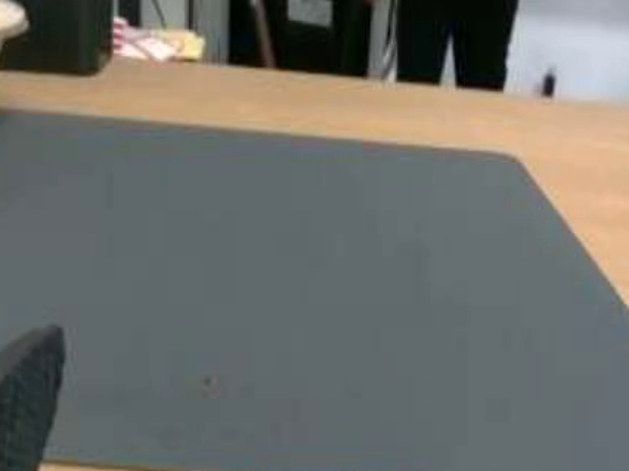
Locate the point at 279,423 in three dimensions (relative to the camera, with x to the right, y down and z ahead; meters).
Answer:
(-0.014, 0.055, 0.275)

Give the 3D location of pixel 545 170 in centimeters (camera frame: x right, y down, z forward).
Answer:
(18.3, -3.7, 58.0)

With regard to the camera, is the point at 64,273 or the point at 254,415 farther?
the point at 64,273

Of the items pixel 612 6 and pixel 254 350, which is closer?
pixel 254 350

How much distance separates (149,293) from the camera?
1.170 ft

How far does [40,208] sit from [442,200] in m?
0.26

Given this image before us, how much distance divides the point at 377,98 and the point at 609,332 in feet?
1.41

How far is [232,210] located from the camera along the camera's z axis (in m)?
0.46

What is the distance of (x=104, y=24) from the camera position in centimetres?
76.3

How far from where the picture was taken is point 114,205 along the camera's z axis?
1.484 feet

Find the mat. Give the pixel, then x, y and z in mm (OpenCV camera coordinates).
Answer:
(247,273), at (-36, 16, 384)

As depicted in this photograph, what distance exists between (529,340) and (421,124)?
35.9 centimetres

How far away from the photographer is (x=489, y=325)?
354mm

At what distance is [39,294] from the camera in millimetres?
348

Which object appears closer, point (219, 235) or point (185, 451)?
point (185, 451)

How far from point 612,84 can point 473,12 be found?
1236 millimetres

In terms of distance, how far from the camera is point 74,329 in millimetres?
321

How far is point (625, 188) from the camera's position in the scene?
1.823 ft
